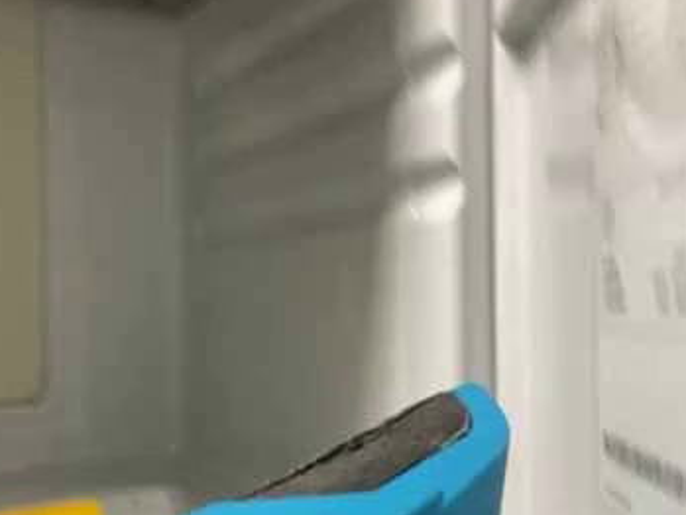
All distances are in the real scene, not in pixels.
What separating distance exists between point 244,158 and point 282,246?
0.065 metres

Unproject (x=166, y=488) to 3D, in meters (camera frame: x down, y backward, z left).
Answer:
(0.116, -0.438, 0.088)

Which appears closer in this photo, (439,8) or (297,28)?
(439,8)

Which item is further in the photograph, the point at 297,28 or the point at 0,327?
the point at 0,327

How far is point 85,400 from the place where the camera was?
49.8 centimetres

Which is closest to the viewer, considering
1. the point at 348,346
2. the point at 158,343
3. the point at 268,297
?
the point at 348,346

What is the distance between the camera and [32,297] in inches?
19.16

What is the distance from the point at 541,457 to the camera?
0.828 feet

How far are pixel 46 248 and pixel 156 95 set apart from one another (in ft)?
0.360

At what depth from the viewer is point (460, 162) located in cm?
30.9

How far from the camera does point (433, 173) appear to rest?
32.0 cm

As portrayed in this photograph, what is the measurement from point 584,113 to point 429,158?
11.7 cm

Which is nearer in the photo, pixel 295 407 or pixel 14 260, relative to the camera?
pixel 295 407

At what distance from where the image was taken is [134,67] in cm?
51.7

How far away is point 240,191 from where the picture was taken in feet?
1.540

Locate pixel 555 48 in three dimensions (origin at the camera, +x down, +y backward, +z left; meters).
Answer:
(-0.054, -0.233, -0.055)

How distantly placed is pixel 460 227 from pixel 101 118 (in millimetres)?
276

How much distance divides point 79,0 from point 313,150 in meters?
0.191

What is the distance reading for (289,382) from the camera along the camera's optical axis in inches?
16.38

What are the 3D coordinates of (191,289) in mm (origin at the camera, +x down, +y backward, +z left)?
(19, -521, 89)

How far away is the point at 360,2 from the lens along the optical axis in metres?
0.365

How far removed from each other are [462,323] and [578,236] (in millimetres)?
98

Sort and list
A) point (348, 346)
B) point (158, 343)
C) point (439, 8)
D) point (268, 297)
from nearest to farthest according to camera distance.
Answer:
point (439, 8) → point (348, 346) → point (268, 297) → point (158, 343)
